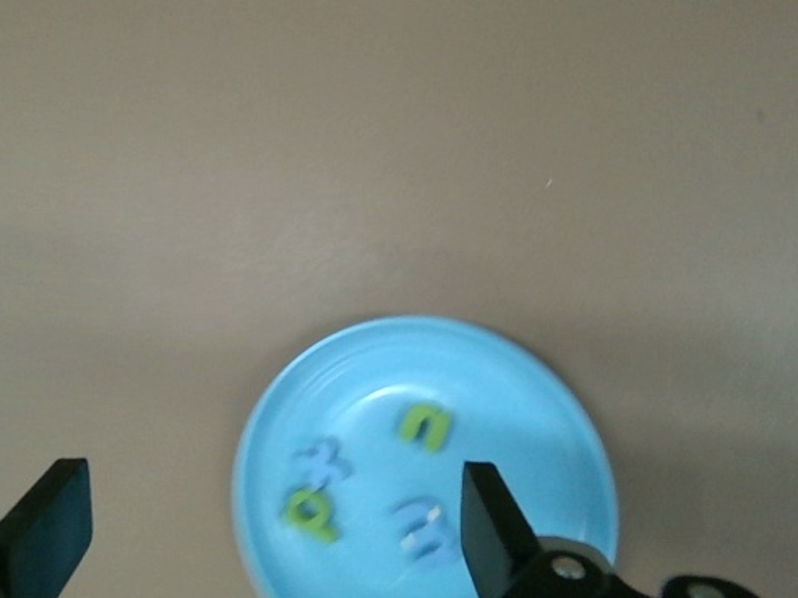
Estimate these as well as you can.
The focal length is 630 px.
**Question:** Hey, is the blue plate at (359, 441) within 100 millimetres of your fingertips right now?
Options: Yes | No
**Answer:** No

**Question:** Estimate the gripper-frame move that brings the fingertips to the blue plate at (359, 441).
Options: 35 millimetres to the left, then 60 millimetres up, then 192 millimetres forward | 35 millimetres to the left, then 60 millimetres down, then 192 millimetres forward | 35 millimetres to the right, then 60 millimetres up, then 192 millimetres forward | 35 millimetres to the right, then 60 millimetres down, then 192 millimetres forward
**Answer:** 35 millimetres to the right, then 60 millimetres down, then 192 millimetres forward

